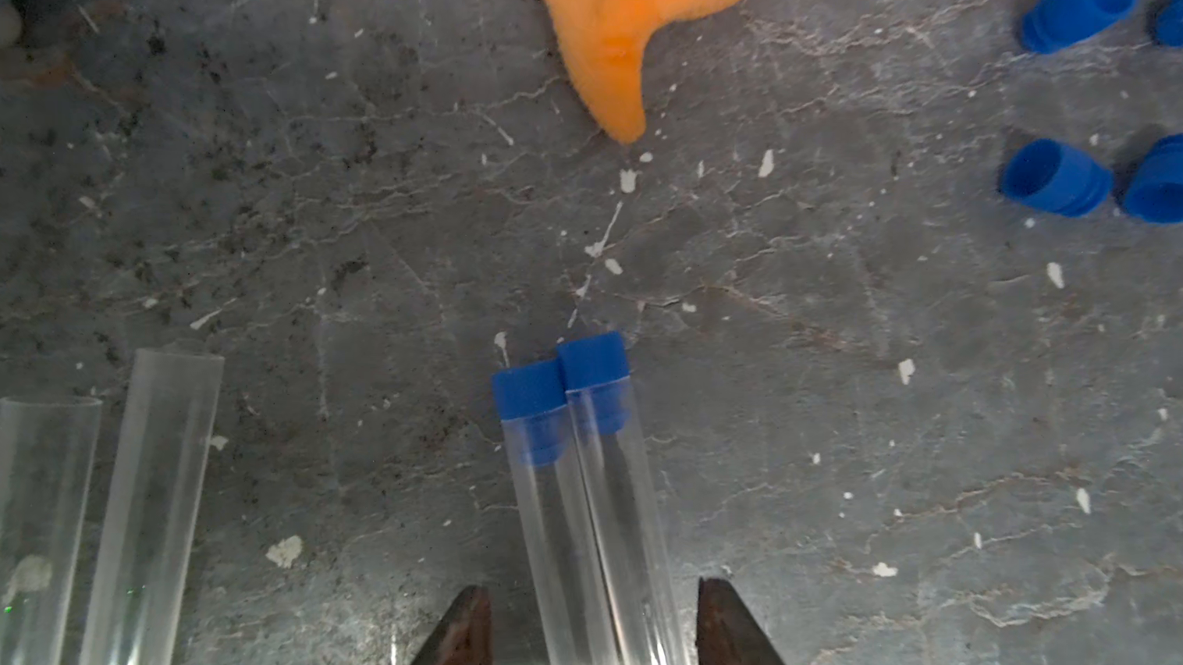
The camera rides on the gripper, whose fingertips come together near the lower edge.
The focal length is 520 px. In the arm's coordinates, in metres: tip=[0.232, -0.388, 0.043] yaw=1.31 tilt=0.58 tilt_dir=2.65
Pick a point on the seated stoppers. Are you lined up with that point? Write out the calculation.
Seated stoppers: pixel (591, 363)
Where the gripper would land: (576, 561)
Error right in the image ≈ 0.002 m
Error up in the image ≈ 0.044 m
Image right, in the arm's axes = (cos(yaw), sin(yaw)) = (cos(1.31), sin(1.31)) = (0.258, 0.966)
Image up, in the arm's axes = (-sin(yaw), cos(yaw)) = (-0.966, 0.258)
Move = error right × image right + error up × image up = 0.002 × (0.258, 0.966) + 0.044 × (-0.966, 0.258) = (-0.042, 0.013) m
Target = tip + move = (0.232, -0.388) + (-0.042, 0.013) = (0.190, -0.375) m
Length of the move = √((-0.042)² + 0.013²) = 0.044 m
Lined up (within 0.02 m)? 0.044 ≥ 0.02, so no
